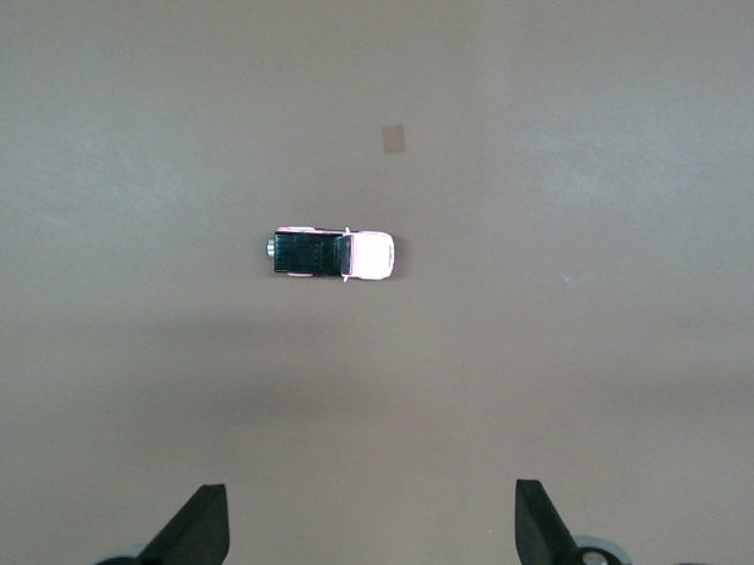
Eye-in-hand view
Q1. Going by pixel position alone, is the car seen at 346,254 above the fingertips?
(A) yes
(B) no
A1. (A) yes

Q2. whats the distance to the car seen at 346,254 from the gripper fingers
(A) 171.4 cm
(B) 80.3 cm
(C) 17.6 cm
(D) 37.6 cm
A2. (D) 37.6 cm

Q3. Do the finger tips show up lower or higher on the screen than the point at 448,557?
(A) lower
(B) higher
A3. (B) higher

